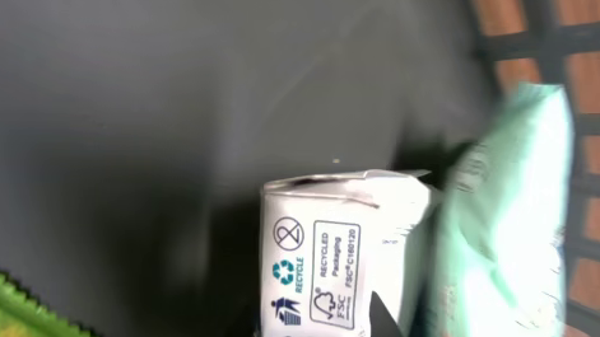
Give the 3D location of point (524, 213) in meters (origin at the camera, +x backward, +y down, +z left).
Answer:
(-0.102, 0.011, -0.057)

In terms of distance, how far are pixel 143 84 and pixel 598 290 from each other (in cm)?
17.2

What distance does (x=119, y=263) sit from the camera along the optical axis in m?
0.10

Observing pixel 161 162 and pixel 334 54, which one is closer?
pixel 161 162

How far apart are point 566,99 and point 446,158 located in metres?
0.04

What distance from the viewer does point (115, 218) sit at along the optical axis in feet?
0.33

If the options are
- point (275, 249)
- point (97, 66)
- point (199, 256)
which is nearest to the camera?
point (275, 249)

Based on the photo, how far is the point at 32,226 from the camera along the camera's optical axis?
9.1cm

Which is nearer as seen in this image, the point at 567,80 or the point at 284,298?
the point at 284,298

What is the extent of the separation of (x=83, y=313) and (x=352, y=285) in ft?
0.22

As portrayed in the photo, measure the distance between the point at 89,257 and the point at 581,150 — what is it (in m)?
0.16

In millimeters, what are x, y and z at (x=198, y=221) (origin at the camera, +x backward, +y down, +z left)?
(-111, 14, 27)

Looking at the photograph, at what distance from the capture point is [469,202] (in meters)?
0.11

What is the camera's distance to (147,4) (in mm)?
95

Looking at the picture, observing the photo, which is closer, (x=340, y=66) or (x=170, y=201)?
(x=170, y=201)

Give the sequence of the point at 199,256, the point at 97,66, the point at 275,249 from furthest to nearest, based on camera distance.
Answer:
the point at 199,256 → the point at 97,66 → the point at 275,249

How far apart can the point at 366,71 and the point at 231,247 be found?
0.07 meters

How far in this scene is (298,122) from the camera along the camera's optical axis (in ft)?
0.41

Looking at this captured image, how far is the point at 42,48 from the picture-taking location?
8.6 cm

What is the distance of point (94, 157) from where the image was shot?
0.314ft

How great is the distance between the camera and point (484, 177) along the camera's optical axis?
108 mm

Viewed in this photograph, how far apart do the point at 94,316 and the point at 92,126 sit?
0.148ft

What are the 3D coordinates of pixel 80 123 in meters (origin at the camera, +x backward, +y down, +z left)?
(-0.093, -0.010, 0.048)
